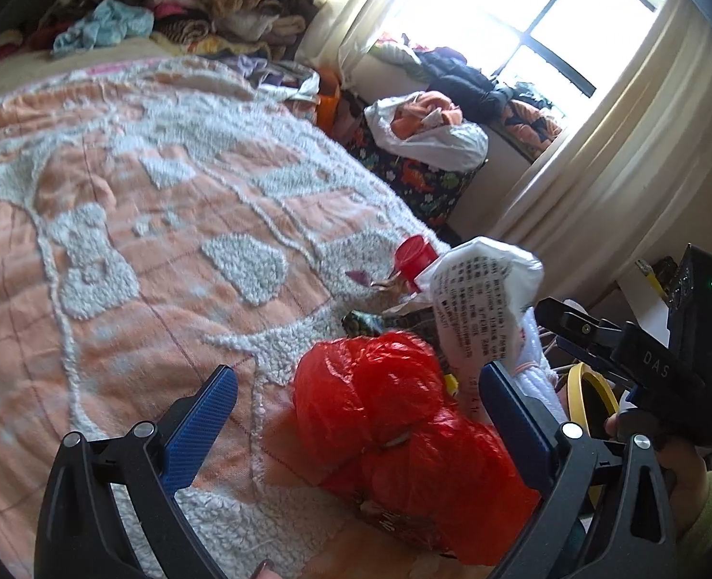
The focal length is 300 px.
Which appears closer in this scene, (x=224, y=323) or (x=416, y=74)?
(x=224, y=323)

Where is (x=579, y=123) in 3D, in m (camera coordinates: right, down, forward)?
(0.893, -0.658, 0.780)

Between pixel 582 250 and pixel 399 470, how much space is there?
1.386 m

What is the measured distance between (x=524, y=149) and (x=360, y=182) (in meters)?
1.199

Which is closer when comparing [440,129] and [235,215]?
[235,215]

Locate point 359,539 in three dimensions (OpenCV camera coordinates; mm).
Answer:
(2, 119, 103)

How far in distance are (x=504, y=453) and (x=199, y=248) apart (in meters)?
0.194

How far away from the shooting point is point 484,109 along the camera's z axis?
104.8 cm

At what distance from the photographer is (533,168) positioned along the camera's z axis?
3.286 ft

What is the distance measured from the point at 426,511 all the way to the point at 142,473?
99mm

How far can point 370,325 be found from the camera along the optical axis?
16.2 cm

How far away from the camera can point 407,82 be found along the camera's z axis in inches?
48.33

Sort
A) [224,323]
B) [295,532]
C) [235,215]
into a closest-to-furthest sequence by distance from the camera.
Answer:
[295,532]
[224,323]
[235,215]

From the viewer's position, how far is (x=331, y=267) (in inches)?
8.31

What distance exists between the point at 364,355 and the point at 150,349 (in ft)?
0.331

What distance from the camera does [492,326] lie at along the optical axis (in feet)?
0.429

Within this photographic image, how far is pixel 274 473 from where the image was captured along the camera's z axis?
11.1 centimetres

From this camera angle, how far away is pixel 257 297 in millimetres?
165

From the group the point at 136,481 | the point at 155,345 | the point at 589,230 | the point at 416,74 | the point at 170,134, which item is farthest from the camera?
the point at 416,74

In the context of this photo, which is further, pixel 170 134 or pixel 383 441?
pixel 170 134

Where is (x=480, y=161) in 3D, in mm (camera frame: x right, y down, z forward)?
(472, -483, 971)

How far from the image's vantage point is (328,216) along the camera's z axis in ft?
0.803

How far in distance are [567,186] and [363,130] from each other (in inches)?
34.29
